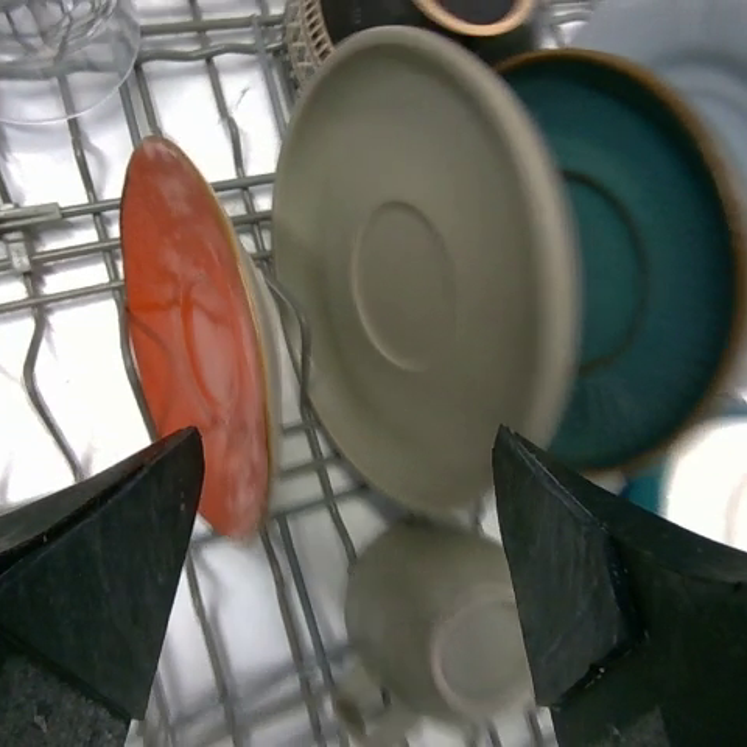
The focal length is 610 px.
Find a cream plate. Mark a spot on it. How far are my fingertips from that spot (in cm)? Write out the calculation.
Where the fingertips would meet: pixel (345, 447), depth ≈ 14.9 cm
Cream plate: pixel (425, 252), depth ≈ 17.9 cm
Forward = object depth - fingertip depth = 17.9 - 14.9 = 3.0 cm
Right of the fingertips ≈ 2.2 cm
Down from the fingertips ≈ -5.3 cm
Distance = sqrt(forward^2 + right^2 + down^2) = sqrt(3.0^2 + 2.2^2 + (-5.3)^2) = 6.5 cm
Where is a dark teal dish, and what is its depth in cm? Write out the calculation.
Pixel: (663, 237)
Edges: (611, 57), (662, 447)
Apparent size = sqrt((662 - 611)^2 + (447 - 57)^2) = 393 px
Actual size ≈ 11.1 cm
Depth = focal length * actual size / apparent size = 610 * 11.1 / 393 = 17.2 cm
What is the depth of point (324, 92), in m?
0.19
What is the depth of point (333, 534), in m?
0.24
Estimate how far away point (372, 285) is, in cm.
20.6
